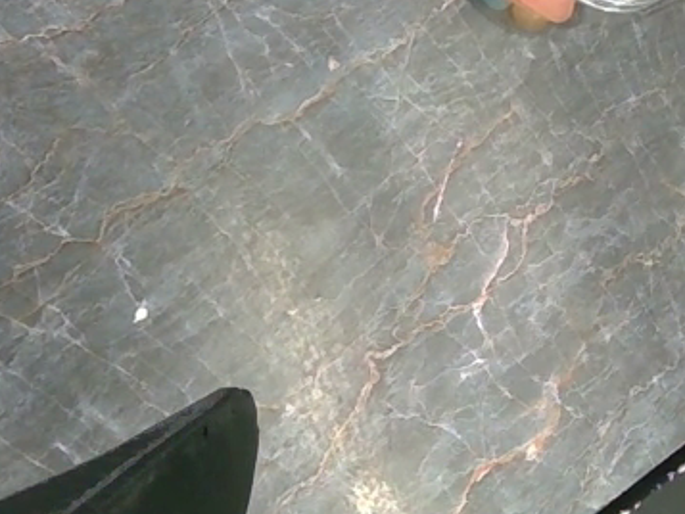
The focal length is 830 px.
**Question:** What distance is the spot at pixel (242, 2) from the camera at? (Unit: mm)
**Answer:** approx. 285 mm

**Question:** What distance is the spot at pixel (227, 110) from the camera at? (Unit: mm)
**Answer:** approx. 283 mm

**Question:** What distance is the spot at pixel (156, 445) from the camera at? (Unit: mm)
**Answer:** approx. 116 mm

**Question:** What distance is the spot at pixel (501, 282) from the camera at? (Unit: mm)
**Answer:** approx. 323 mm

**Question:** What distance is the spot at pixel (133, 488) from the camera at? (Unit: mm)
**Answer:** approx. 104 mm

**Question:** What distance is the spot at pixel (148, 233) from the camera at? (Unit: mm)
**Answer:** approx. 274 mm

